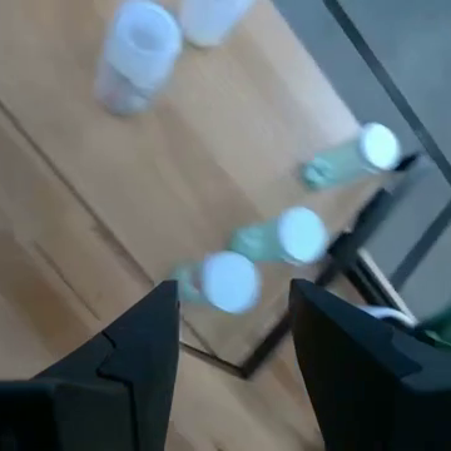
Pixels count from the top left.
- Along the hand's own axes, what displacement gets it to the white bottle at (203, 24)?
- Shift 1.0 centimetres to the left, 8.4 centimetres up and 17.4 centimetres forward.
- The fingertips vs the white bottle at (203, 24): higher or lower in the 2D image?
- The fingertips are lower in the 2D image.
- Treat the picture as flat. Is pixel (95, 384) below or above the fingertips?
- Pixel (95, 384) appears below the fingertips in the picture.
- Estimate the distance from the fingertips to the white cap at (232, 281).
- Roughly 7.1 centimetres.
